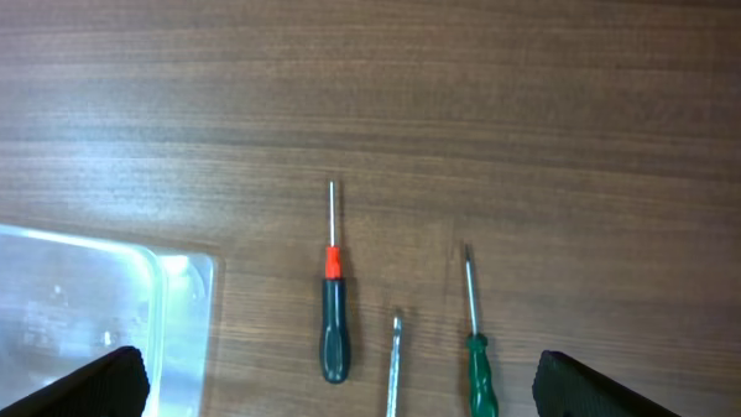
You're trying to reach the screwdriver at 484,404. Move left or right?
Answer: Right, I think.
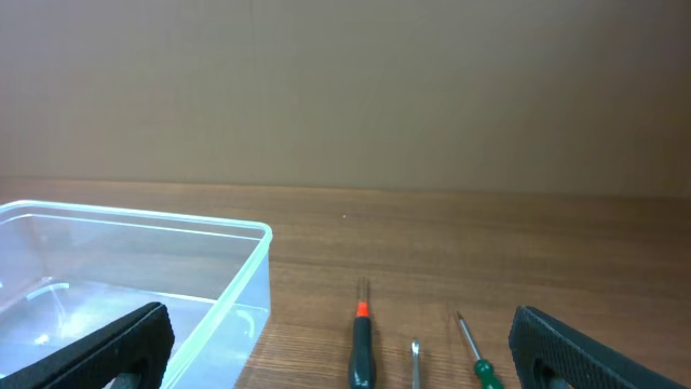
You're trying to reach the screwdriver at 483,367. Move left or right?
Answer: Right, I think.
